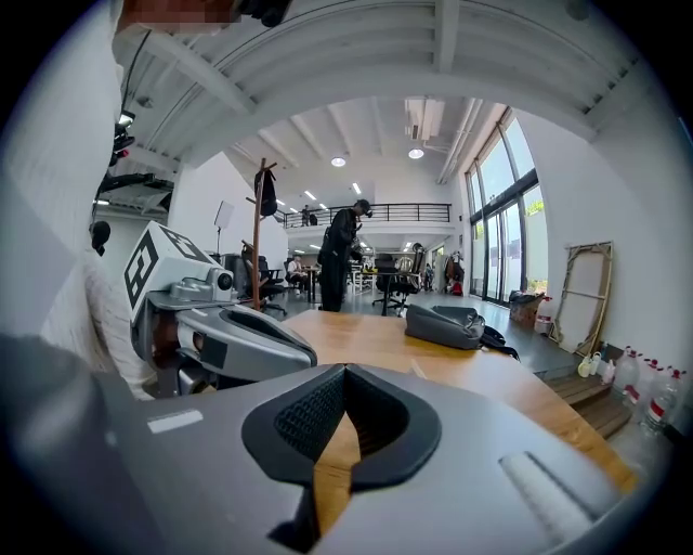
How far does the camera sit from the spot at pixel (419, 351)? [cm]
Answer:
51 cm
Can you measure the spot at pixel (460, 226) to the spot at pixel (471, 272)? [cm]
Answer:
160 cm
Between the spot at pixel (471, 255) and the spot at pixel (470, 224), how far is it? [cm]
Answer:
100 cm
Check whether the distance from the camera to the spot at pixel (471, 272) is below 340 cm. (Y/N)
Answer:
N
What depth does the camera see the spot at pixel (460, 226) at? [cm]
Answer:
474 cm
